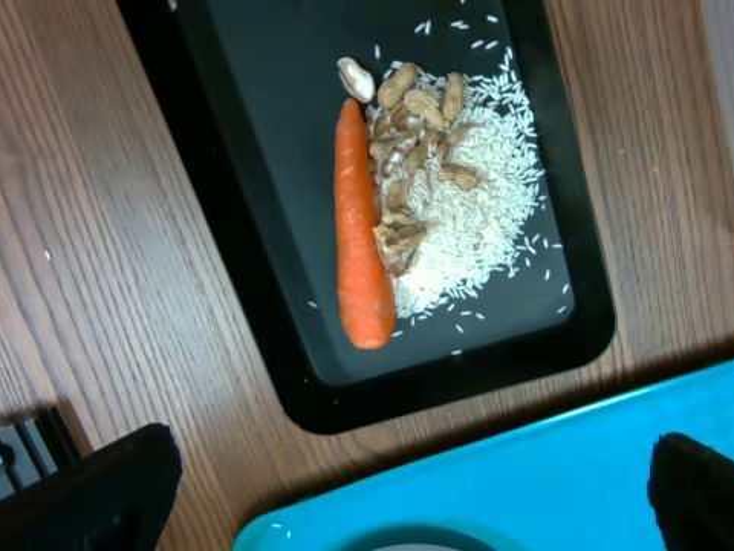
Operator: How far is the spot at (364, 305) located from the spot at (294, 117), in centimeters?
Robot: 11.1 centimeters.
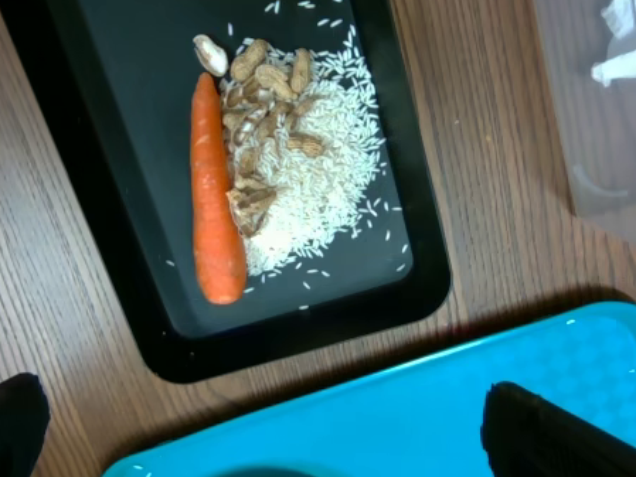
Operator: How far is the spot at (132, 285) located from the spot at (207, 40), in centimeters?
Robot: 15.2 centimeters.
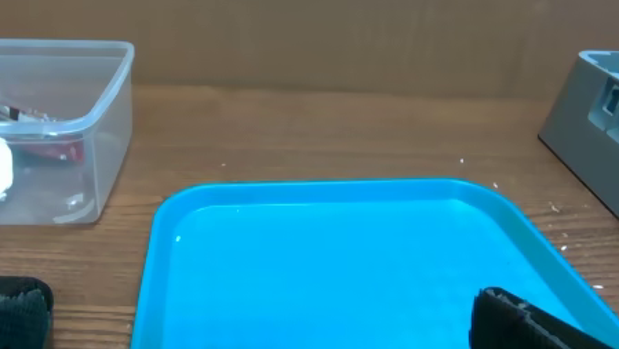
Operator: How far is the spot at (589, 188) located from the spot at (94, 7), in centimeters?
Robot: 58.9 centimeters.
